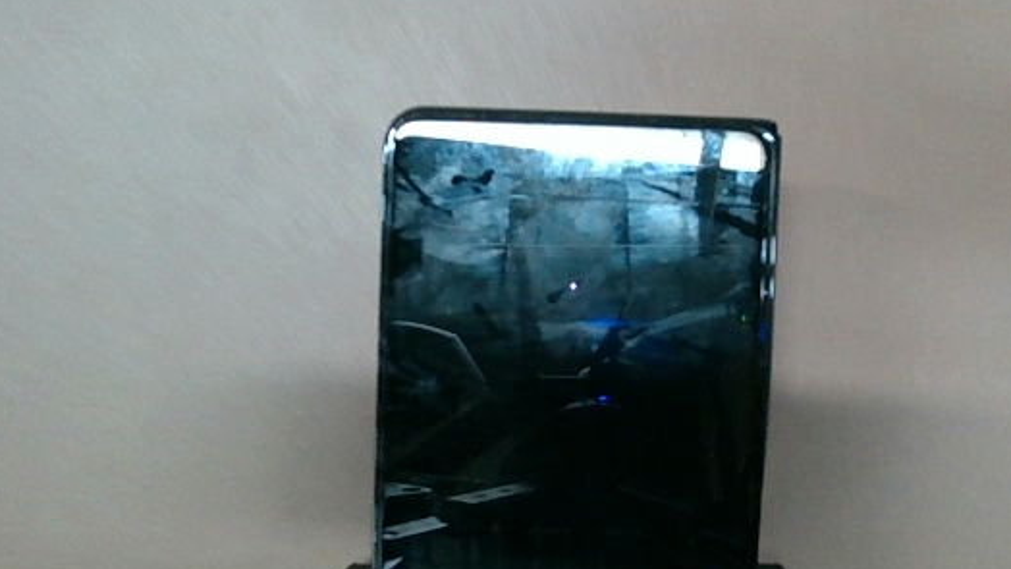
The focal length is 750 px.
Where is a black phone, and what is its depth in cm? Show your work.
Pixel: (577, 303)
Opposite edges: (378, 435), (762, 446)
Span in pixels = sqrt((762 - 378)^2 + (446 - 435)^2) = 384 px
True span: about 6.6 cm
Distance = focal length * true span / span in pixels = 750 * 6.6 / 384 = 12.9 cm
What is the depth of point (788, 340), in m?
0.16
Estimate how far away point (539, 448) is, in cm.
12.8
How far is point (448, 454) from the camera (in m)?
0.13
